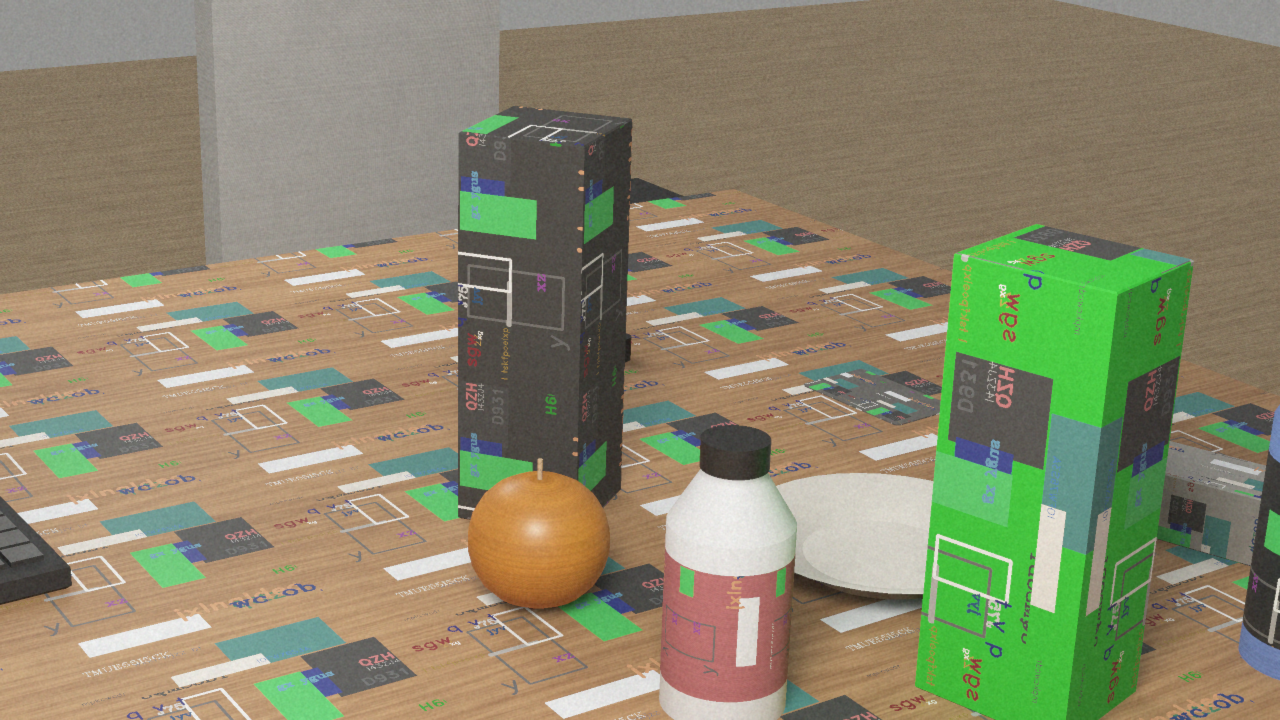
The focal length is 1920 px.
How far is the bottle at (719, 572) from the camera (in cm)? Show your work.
Actual size ≈ 5.5 cm
Edges: (664, 570), (793, 576)
Apparent size = √((793 - 664)² + (576 - 570)²) = 129 px
Distance = focal length · actual size / apparent size = 1920 · 5.5 / 129 = 81.9 cm
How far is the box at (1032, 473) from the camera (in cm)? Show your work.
Actual size ≈ 9.9 cm
Edges: (935, 461), (1162, 491)
Apparent size = √((1162 - 935)² + (491 - 461)²) = 229 px
Distance = focal length · actual size / apparent size = 1920 · 9.9 / 229 = 83.0 cm
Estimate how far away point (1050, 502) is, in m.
0.797
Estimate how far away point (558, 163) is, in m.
0.942
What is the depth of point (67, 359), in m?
1.237
